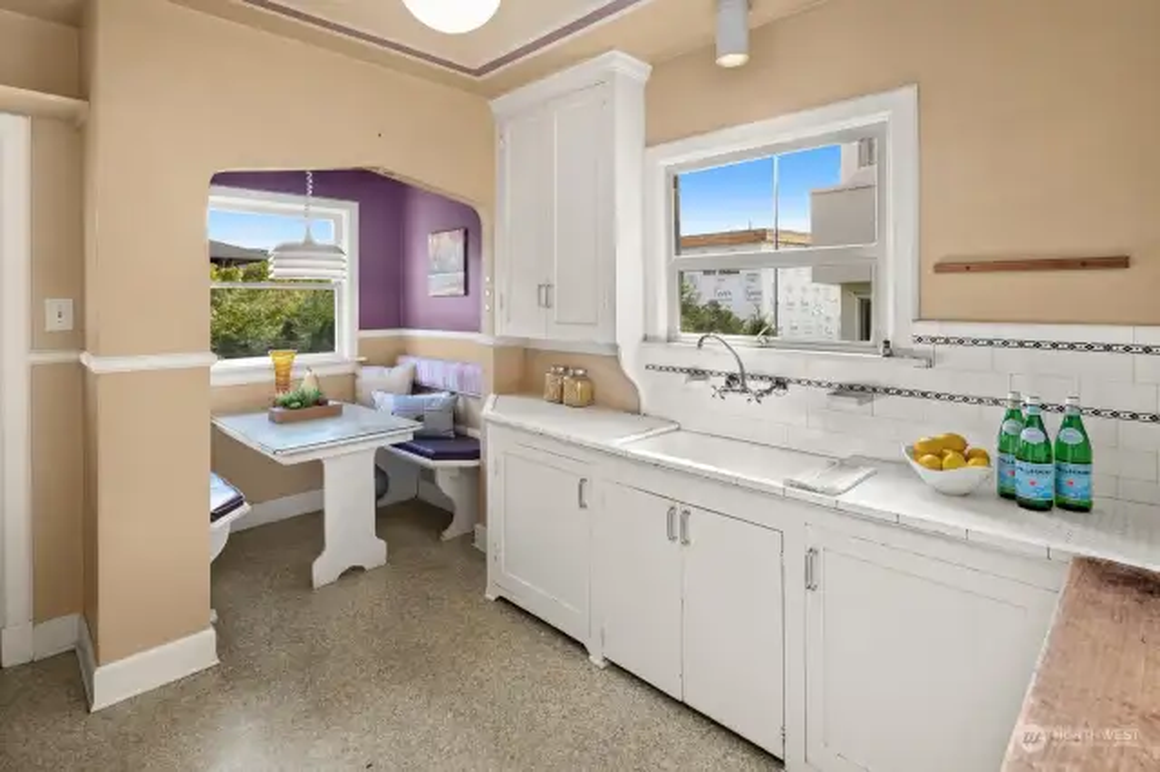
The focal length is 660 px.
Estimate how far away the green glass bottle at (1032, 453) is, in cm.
173.2
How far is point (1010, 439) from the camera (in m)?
1.827
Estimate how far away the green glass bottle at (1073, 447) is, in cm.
171.2
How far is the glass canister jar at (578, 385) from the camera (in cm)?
324.4
